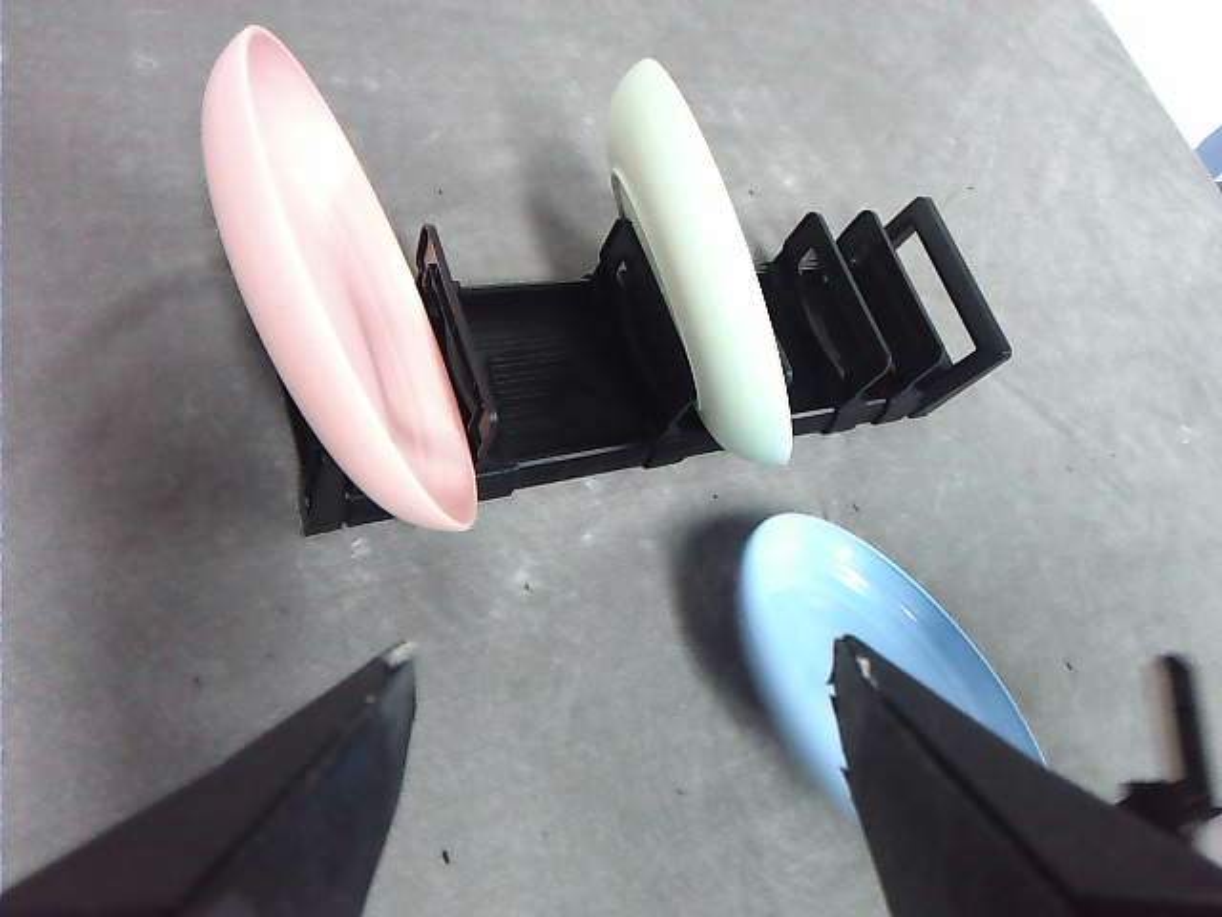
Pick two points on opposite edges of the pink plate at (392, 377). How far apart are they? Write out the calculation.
True size ≈ 16.7 cm
Edges: (225, 52), (433, 528)
Apparent size = √((433 - 225)² + (528 - 52)²) = 519 px
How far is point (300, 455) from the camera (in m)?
0.409
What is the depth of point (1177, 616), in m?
0.595
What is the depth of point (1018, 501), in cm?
58.6
